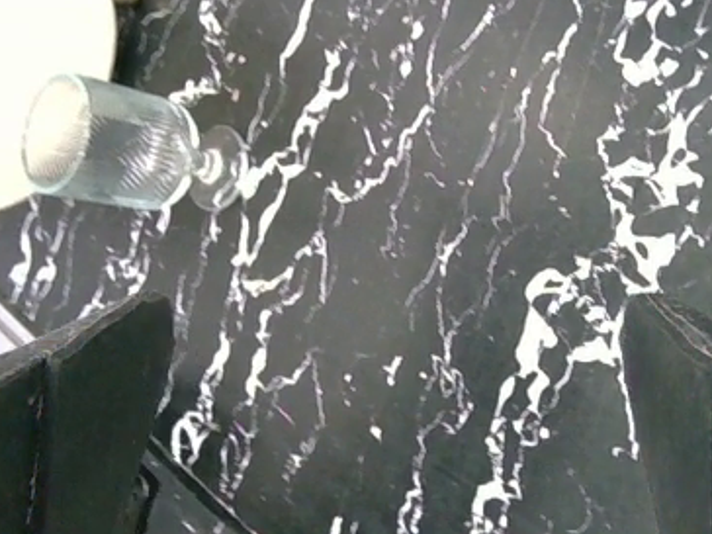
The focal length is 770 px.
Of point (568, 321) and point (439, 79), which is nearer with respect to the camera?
point (568, 321)

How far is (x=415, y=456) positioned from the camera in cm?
39.5

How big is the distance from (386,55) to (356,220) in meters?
0.094

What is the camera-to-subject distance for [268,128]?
486mm

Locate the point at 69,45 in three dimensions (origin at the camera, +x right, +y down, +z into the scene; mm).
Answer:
(-199, -155, 549)

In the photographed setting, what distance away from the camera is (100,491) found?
0.399 feet

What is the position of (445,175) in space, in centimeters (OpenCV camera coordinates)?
(4.7, -4.8, 39.6)

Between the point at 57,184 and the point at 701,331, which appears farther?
the point at 57,184

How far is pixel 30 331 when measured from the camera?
2.140 ft

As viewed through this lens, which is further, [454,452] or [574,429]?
[454,452]

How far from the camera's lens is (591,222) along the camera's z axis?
0.342 meters

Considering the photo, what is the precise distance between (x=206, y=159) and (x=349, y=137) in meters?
0.122

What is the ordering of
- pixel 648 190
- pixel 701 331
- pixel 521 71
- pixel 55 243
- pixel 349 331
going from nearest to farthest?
pixel 701 331 → pixel 648 190 → pixel 521 71 → pixel 349 331 → pixel 55 243

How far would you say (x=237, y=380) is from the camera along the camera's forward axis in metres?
0.486

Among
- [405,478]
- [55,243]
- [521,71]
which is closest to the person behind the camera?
[521,71]

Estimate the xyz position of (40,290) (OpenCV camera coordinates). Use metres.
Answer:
(-0.251, 0.018, 0.646)

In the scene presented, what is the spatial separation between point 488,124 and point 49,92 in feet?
0.786

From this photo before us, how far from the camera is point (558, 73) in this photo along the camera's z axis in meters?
0.357

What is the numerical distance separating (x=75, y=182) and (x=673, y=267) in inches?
11.99

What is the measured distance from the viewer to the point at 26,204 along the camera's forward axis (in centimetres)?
67.3

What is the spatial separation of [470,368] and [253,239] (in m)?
0.175

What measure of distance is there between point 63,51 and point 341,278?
27.2cm

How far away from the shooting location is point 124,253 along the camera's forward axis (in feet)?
1.885
